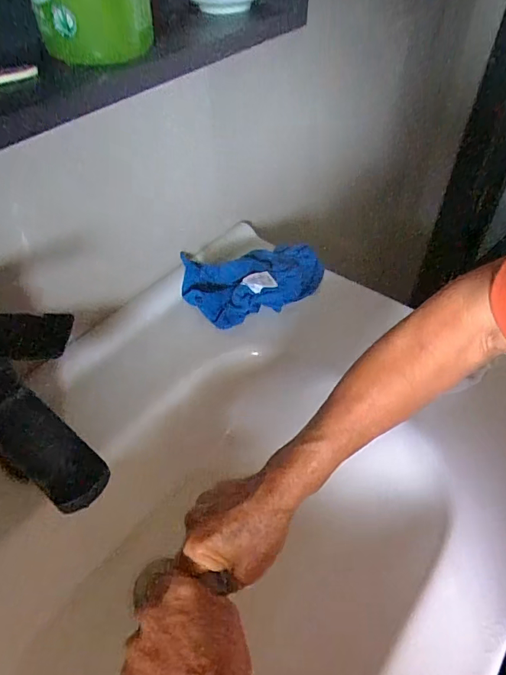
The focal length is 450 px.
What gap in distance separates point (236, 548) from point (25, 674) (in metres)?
0.272

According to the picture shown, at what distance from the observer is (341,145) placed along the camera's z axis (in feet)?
1.793

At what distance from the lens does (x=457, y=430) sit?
445 mm

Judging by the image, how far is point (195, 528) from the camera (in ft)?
1.094

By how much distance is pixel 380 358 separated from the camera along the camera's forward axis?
0.328 metres

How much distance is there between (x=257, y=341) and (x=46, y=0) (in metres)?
0.363

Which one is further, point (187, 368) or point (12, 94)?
point (187, 368)

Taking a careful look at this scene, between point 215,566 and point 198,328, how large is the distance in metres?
0.285

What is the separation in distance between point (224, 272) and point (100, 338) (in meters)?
0.170

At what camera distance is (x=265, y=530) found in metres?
0.323

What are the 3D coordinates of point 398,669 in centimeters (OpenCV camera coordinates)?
(10.5, 24.0, 32.5)

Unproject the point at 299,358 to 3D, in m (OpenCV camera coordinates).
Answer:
(0.056, 0.025, 0.544)

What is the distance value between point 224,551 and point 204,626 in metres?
0.048

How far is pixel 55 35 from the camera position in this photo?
28.1 cm

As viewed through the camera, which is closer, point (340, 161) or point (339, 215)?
point (340, 161)

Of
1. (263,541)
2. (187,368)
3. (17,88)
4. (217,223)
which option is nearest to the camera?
(17,88)

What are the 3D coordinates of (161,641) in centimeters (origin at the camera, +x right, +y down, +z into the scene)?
(-5.8, 19.2, 28.5)

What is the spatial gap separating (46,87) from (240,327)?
31.2cm

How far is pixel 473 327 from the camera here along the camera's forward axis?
304 millimetres

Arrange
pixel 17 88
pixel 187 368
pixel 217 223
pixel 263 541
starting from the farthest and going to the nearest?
1. pixel 217 223
2. pixel 187 368
3. pixel 263 541
4. pixel 17 88

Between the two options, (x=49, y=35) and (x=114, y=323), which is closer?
(x=49, y=35)

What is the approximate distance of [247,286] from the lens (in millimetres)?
537

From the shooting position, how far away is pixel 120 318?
1.761 feet
